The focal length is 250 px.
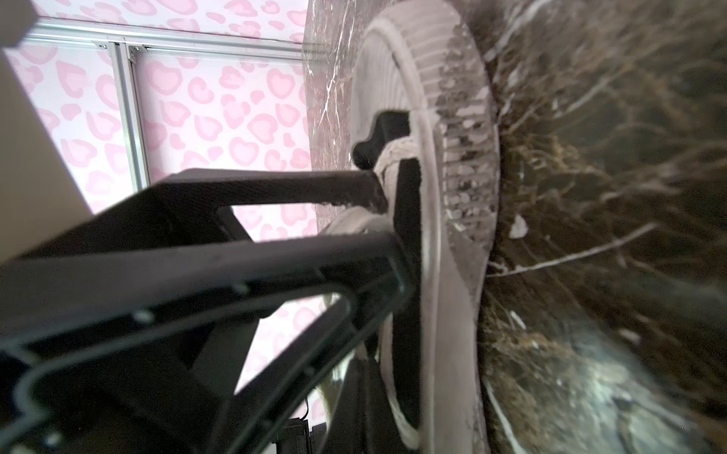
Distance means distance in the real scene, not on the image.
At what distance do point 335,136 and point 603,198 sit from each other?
32.8cm

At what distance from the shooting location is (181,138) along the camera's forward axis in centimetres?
62.8

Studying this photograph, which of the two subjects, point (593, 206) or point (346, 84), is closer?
point (593, 206)

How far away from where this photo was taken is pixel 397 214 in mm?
91

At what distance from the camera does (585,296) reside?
7.4 cm

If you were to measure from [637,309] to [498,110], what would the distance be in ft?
0.232

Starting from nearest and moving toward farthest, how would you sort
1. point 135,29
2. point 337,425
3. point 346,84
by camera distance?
point 337,425, point 346,84, point 135,29

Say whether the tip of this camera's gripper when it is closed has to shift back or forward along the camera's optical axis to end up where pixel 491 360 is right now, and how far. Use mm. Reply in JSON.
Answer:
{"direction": "forward", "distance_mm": 18}

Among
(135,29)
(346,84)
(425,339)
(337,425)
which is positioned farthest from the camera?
(135,29)

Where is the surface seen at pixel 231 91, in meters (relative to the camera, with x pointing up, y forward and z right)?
(0.325, 0.646, -0.333)

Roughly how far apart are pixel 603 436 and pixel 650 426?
1.5 centimetres

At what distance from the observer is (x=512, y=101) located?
0.090 meters

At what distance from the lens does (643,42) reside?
57mm

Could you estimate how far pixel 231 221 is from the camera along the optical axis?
101 millimetres

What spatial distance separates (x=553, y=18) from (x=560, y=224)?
0.186 feet

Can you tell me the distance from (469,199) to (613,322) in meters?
0.049

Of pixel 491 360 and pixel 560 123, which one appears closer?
pixel 560 123

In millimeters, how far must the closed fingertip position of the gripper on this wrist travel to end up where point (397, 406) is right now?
18

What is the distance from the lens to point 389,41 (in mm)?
94

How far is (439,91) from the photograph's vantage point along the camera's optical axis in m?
0.086

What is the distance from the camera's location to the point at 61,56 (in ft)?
1.770

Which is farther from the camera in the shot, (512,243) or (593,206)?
(512,243)

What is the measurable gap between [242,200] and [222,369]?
0.058 meters

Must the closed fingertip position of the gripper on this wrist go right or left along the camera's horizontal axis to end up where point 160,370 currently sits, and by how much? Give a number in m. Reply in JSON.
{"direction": "left", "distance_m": 0.045}

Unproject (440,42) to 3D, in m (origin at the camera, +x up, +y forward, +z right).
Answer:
(0.061, 0.089, 0.027)

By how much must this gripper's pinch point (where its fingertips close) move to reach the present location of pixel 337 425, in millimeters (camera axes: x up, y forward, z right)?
(4, -31, -5)

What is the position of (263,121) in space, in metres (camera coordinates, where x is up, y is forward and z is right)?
(0.267, 0.678, -0.262)
